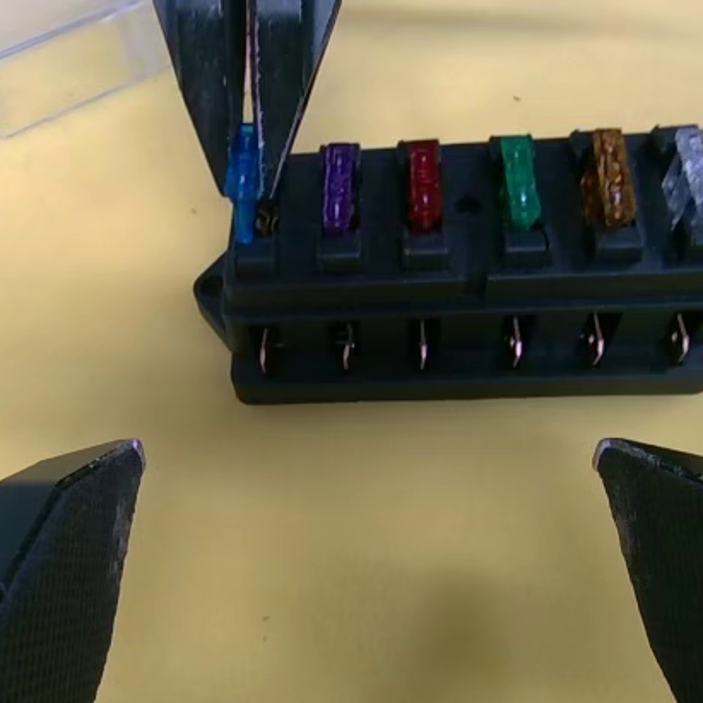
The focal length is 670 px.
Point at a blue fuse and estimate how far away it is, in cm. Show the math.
Location: (242, 180)
Edges: (242, 125), (242, 242)
Apparent size = 242 − 125 = 117 px
Physical size ≈ 2.0 cm
Depth = focal length × physical size ÷ apparent size = 670 × 2.0 ÷ 117 = 11.5 cm
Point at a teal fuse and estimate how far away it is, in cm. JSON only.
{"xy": [519, 158], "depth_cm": 12.0}
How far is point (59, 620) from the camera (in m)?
0.070
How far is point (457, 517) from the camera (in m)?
0.123
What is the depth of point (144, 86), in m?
0.195
